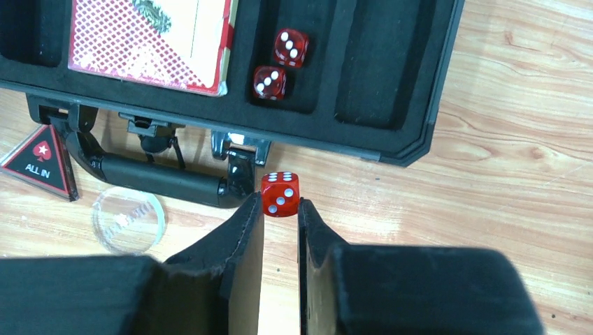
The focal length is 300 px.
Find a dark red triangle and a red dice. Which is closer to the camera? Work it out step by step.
Dark red triangle: at (38, 164), depth ≈ 23.5 cm
Red dice: at (280, 197), depth ≈ 13.9 cm
Depths: 13.9 < 23.5
Answer: red dice
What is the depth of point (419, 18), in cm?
17.3
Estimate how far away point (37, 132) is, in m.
0.233
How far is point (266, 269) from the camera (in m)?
0.237
